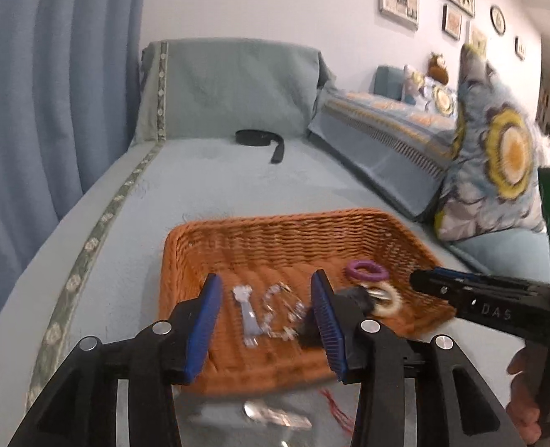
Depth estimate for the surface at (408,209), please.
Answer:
The depth of the surface at (408,209) is 51.0 cm.
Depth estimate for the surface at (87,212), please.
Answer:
The depth of the surface at (87,212) is 40.4 cm.
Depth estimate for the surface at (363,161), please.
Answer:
The depth of the surface at (363,161) is 69.6 cm.
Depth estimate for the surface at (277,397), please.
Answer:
The depth of the surface at (277,397) is 18.1 cm.
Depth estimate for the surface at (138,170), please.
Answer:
The depth of the surface at (138,170) is 60.0 cm.
